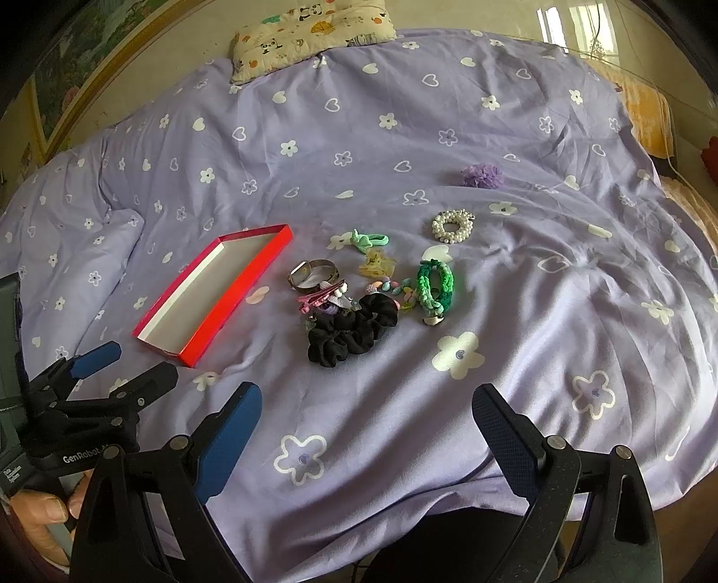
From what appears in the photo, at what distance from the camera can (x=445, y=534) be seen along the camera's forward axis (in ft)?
0.400

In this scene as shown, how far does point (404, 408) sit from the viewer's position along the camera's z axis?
0.188 m

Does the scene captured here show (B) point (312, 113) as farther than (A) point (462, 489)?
Yes

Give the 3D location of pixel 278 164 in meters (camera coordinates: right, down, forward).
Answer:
(-0.212, -0.351, 0.588)

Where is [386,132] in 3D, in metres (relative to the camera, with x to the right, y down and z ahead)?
(0.050, -0.403, 0.545)

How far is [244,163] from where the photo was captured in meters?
0.580

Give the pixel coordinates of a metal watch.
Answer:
(312, 272)

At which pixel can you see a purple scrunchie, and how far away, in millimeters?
(483, 176), 397 millimeters

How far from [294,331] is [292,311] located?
0.119 feet

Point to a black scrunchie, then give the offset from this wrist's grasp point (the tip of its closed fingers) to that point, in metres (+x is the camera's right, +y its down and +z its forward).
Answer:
[352,331], offset (-0.012, -0.016, 0.107)

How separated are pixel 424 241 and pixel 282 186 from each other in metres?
0.417

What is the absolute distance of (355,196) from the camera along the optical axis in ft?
1.574

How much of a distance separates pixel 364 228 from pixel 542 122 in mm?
502

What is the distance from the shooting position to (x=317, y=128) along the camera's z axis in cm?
56.0

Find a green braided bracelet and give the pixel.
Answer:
(434, 283)

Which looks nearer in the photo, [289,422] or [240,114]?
[289,422]

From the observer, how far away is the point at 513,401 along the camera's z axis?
0.560ft

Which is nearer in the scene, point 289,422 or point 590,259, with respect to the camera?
point 289,422

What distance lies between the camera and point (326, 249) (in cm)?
39.4

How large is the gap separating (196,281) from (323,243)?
0.276m

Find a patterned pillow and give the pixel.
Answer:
(309, 36)

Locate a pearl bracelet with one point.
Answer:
[452,225]

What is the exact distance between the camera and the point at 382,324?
0.237 meters
